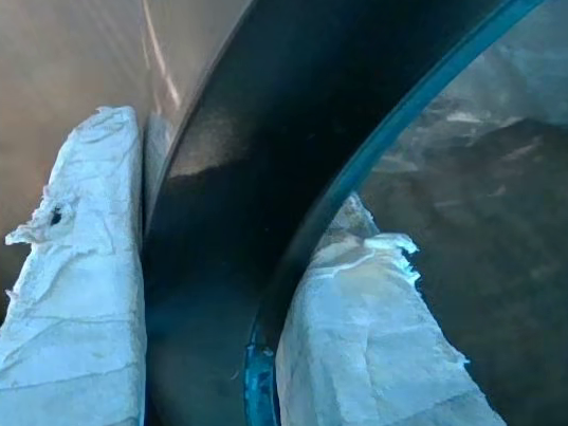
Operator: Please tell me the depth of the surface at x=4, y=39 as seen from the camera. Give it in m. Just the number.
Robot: 0.44
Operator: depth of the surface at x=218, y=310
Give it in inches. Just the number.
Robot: 5
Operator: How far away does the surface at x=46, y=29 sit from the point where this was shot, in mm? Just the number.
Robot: 439
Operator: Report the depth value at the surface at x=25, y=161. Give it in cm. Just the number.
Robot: 51
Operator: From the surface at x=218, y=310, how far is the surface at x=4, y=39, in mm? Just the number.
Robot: 387
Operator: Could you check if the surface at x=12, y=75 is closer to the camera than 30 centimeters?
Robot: Nope.
